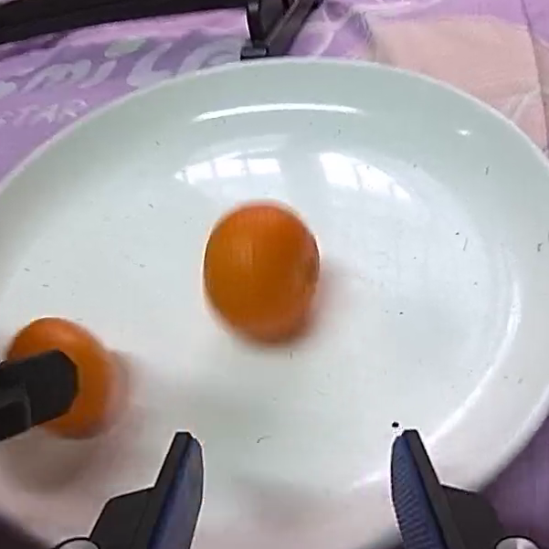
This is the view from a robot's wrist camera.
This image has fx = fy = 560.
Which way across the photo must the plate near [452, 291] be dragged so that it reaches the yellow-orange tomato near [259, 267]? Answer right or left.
left
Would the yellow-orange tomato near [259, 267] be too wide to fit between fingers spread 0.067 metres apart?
no
